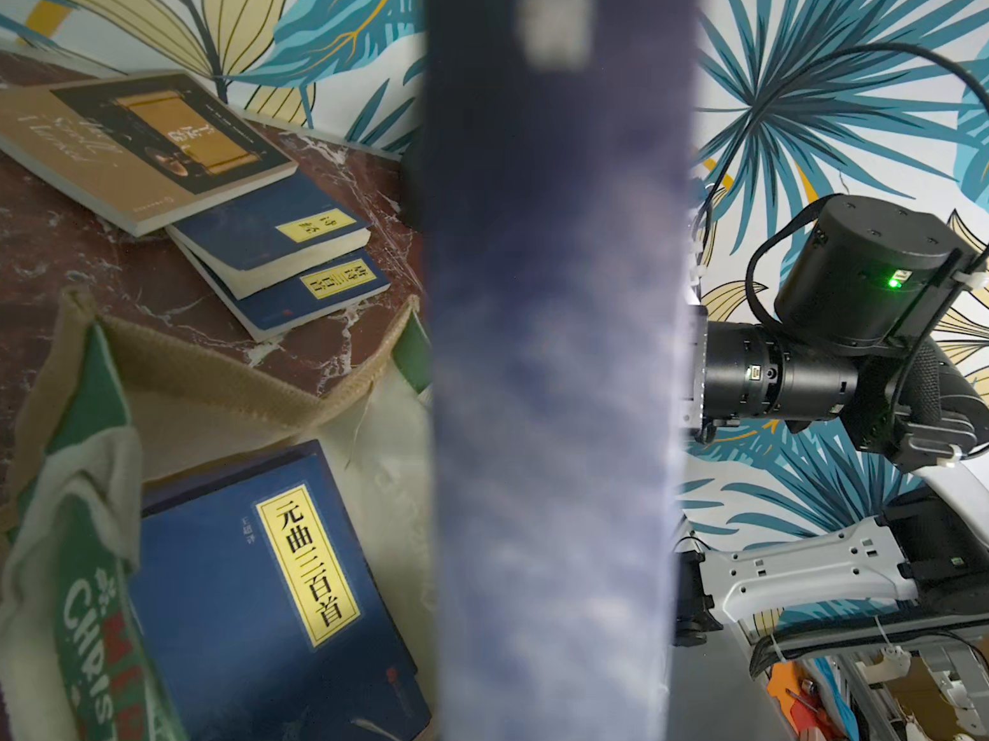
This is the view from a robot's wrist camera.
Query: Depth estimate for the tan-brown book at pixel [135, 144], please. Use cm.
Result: 39.9 centimetres
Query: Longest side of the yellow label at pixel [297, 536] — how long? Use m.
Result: 0.091 metres
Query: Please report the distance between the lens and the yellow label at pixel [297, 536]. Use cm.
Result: 28.2 centimetres
